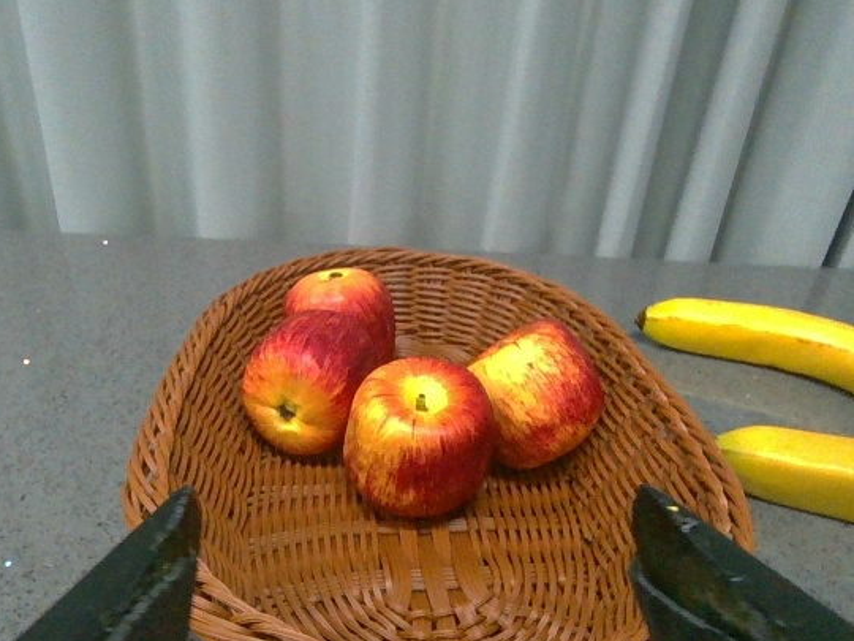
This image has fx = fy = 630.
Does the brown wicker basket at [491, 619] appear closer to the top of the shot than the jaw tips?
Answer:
no
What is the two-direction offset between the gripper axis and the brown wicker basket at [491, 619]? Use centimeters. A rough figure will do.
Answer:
right 5, then down 14
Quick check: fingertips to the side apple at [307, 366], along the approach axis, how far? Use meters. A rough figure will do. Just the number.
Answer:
0.18
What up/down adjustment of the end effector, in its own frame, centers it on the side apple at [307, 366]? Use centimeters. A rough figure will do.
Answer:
down 8
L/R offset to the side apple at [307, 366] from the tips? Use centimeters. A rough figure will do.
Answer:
left 3
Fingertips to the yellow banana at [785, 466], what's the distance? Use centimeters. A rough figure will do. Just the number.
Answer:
30
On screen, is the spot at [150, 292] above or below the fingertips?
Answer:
above
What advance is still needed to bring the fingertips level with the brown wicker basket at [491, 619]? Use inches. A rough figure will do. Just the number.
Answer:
3
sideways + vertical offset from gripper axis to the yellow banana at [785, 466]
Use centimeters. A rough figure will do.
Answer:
right 21, then down 13
